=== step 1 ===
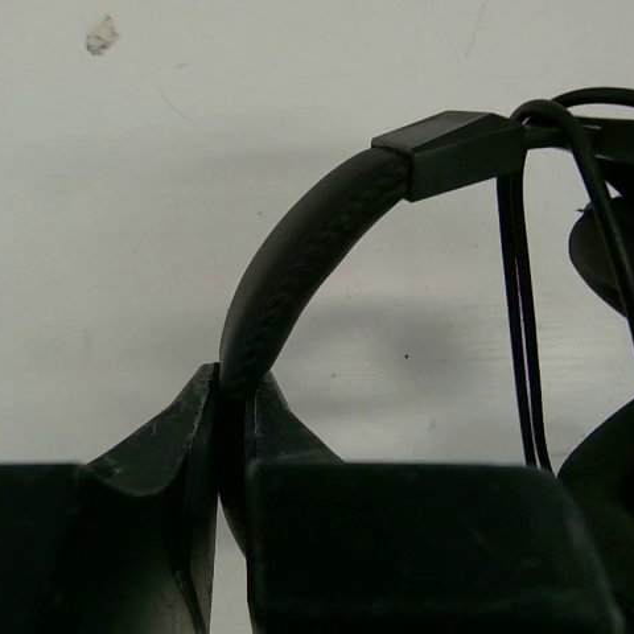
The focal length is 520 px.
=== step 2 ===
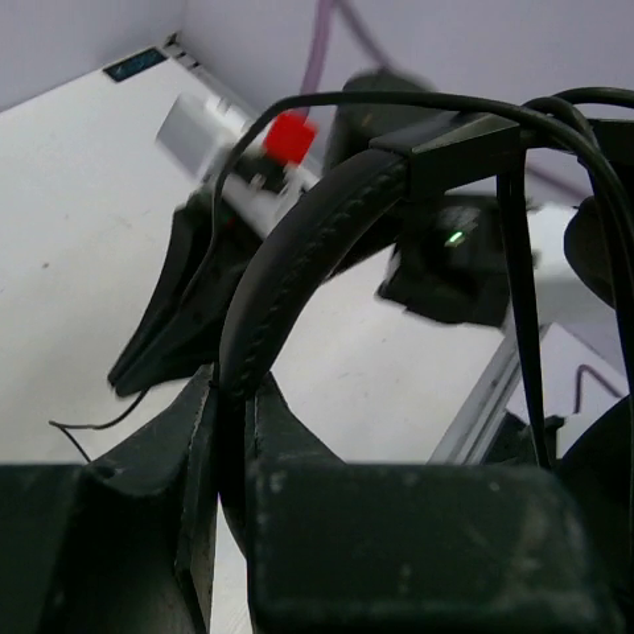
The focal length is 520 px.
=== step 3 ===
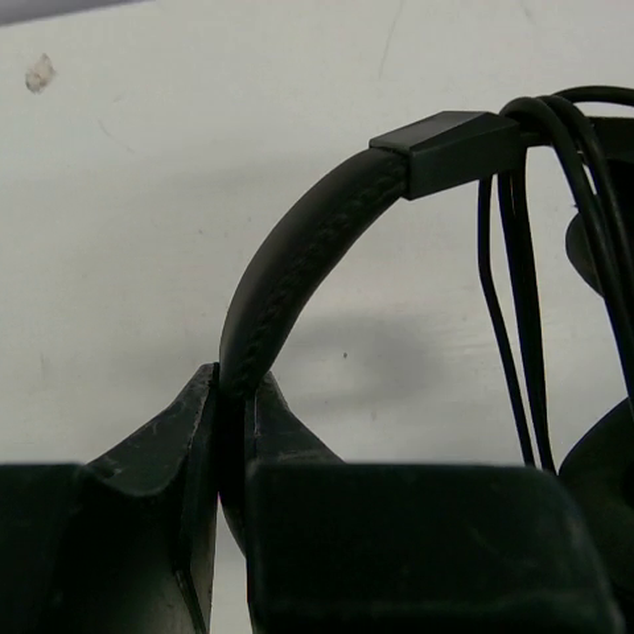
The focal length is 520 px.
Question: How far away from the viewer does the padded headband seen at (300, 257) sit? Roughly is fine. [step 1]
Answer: 0.11 meters.

